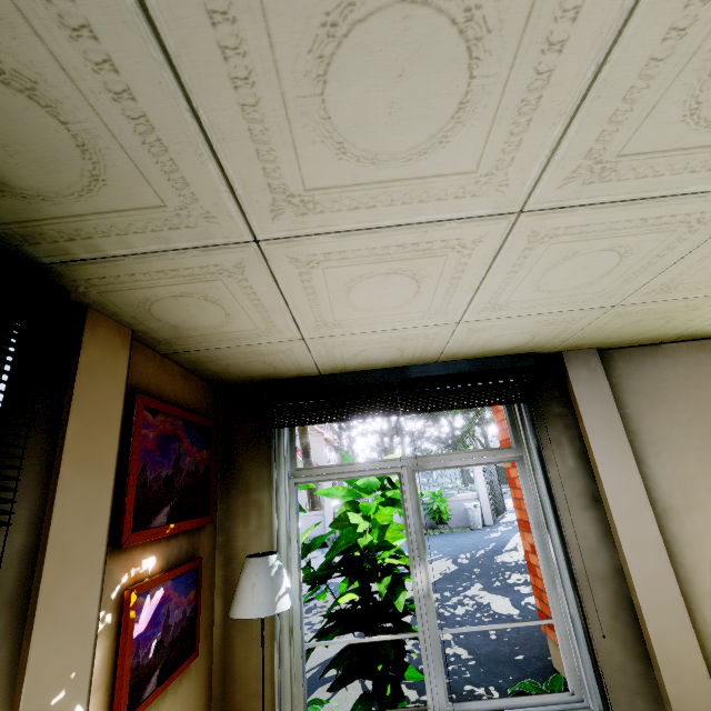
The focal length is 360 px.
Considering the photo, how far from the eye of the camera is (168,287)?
158cm

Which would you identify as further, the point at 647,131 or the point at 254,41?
the point at 647,131

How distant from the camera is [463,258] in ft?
5.23

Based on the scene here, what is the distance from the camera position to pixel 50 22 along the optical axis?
0.69 m

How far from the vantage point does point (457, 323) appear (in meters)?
2.29

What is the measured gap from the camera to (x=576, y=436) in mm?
2926

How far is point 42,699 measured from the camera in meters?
1.24

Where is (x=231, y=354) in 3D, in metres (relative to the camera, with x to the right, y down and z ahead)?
(-0.84, 0.00, 2.42)

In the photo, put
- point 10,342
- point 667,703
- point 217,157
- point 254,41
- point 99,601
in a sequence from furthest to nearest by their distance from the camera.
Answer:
point 667,703 > point 99,601 > point 10,342 > point 217,157 > point 254,41

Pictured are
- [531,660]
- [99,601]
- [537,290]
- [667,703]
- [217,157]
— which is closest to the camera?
[217,157]

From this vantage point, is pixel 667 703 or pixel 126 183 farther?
pixel 667 703

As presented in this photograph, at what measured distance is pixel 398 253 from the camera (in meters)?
1.51

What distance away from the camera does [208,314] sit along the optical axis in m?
1.86

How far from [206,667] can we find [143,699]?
82 centimetres

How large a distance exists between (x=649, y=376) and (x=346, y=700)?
458cm

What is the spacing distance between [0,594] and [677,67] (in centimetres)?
250

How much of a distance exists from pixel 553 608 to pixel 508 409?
1.45 m

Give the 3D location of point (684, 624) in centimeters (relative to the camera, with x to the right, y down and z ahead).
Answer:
(225, 184, 242)

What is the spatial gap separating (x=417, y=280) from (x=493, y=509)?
1661 cm

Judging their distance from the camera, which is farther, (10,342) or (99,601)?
(99,601)

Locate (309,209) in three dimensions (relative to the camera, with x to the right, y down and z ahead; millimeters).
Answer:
(-158, -501, 1219)

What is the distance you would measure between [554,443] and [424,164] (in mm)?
2654

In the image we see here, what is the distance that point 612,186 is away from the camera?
1.26 meters
